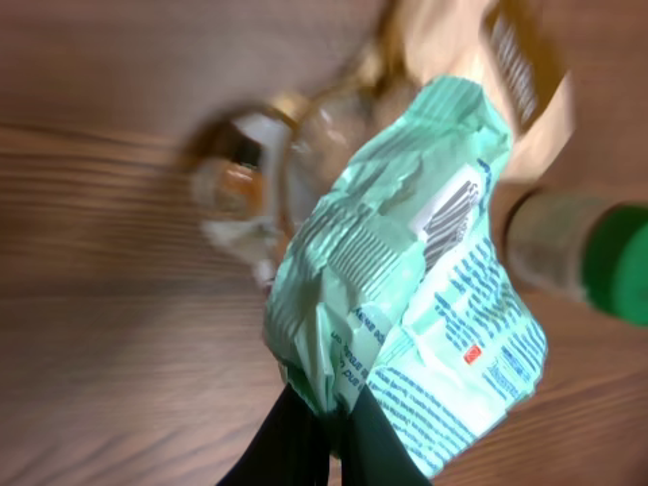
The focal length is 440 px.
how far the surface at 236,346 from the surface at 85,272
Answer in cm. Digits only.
8.9
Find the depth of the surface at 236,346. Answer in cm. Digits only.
25.3
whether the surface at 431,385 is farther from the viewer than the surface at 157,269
Nope.
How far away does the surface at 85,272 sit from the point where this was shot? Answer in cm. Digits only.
21.7
